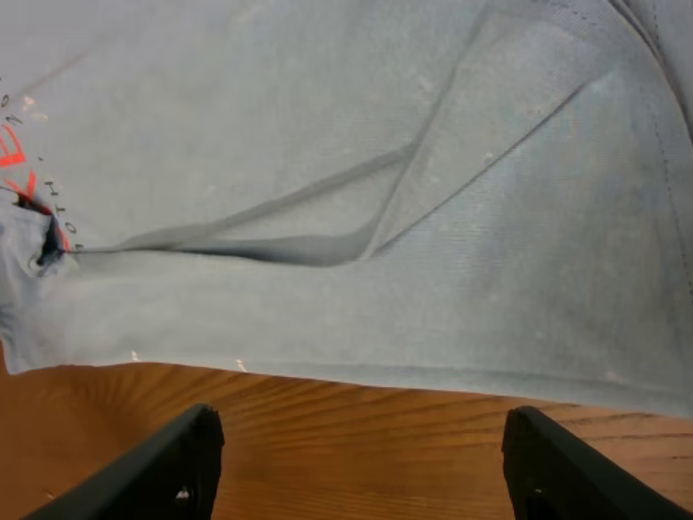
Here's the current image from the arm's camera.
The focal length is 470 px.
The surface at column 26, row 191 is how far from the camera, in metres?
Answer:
0.408m.
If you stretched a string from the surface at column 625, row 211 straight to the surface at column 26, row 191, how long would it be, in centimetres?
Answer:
45.0cm.
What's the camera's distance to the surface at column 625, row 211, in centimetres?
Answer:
15.5cm.
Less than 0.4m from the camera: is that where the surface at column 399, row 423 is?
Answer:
Yep.
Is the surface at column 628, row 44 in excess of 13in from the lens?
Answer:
Nope.
